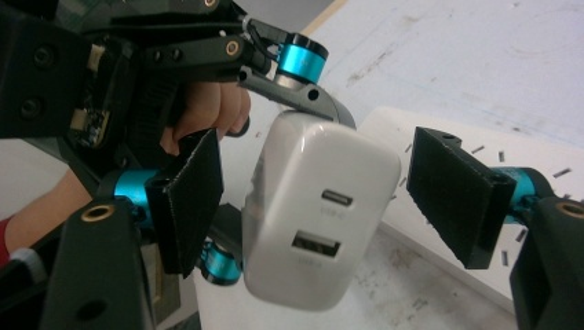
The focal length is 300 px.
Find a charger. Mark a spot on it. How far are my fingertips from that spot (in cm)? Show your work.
Where the fingertips would meet: at (315, 182), depth: about 11.2 cm
Charger: at (317, 212), depth: about 6.0 cm
Ahead = object depth - fingertip depth = 6.0 - 11.2 = -5.2 cm
Right of the fingertips: about -0.4 cm
Down from the fingertips: about 0.3 cm
Distance = sqrt(ahead^2 + right^2 + down^2) = sqrt((-5.2)^2 + (-0.4)^2 + 0.3^2) = 5.2 cm
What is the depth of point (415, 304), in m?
0.18
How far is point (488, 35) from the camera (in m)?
0.27
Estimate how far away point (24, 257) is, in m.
0.07
